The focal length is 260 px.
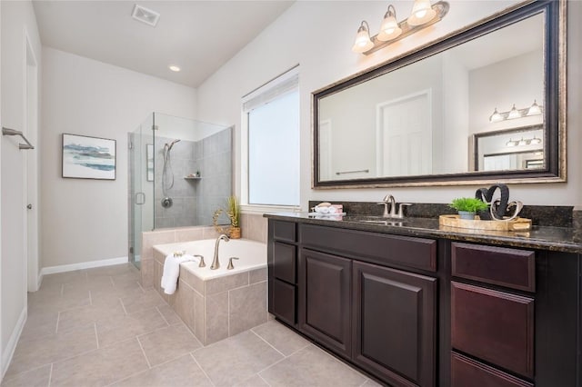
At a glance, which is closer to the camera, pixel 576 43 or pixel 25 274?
pixel 576 43

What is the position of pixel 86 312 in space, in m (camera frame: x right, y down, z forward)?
(-1.80, 1.05, 2.30)

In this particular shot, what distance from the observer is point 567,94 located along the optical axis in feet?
3.77

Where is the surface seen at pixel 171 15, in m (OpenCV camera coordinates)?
(-1.25, -1.85, 2.71)

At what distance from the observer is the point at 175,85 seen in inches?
170

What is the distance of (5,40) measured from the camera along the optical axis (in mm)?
1738

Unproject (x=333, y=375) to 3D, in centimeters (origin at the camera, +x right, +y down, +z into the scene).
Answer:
(24, 104, 148)

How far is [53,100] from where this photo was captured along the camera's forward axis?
3359mm

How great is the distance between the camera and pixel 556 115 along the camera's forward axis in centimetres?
117

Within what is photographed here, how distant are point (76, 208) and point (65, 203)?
0.42 feet

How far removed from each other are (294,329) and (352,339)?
635 millimetres

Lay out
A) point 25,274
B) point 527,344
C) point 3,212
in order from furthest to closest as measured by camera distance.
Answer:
point 25,274
point 3,212
point 527,344

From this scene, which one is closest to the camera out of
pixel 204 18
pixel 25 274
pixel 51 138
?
pixel 25 274

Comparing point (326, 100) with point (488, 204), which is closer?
point (488, 204)

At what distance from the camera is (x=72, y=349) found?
1.73m

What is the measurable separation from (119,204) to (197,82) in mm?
2281

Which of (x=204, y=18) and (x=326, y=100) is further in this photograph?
(x=204, y=18)

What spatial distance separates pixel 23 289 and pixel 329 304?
7.97 ft

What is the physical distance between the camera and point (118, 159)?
3.81 metres

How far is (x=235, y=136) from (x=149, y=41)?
4.89ft

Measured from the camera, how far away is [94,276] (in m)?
3.25

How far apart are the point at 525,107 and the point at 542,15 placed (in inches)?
16.6

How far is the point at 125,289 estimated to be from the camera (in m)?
2.85
